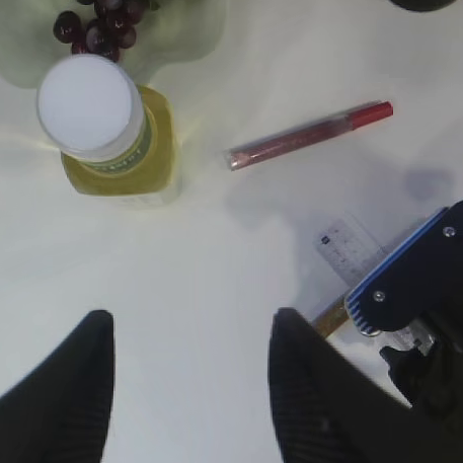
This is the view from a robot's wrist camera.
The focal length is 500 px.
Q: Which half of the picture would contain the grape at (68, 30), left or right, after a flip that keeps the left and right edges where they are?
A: left
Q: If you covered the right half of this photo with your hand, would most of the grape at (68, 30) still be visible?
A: yes
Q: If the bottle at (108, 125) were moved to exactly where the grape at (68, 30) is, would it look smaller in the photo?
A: yes
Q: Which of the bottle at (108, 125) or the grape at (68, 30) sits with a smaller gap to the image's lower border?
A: the bottle
